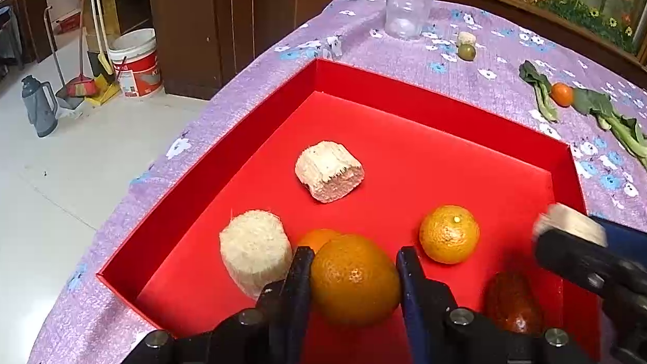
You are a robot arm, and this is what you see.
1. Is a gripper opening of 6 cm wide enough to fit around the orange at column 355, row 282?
yes
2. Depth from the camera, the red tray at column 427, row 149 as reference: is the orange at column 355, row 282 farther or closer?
closer
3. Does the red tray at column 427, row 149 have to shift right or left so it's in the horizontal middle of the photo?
left
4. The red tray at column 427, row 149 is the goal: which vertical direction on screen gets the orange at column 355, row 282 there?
up
